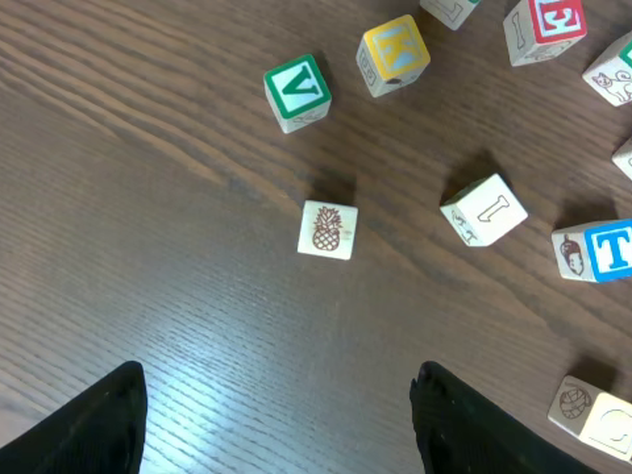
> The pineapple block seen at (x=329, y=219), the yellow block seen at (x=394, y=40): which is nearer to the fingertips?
the pineapple block
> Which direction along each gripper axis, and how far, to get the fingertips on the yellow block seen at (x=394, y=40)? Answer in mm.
right: 67 millimetres, then up: 67 millimetres, then forward: 194 millimetres
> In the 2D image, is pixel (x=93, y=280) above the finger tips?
yes
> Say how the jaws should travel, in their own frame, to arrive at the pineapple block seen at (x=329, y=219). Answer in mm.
right: 31 millimetres, then down: 24 millimetres, then forward: 149 millimetres
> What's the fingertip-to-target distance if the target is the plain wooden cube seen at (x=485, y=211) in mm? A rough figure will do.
approx. 190 millimetres
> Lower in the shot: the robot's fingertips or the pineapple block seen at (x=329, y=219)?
the robot's fingertips
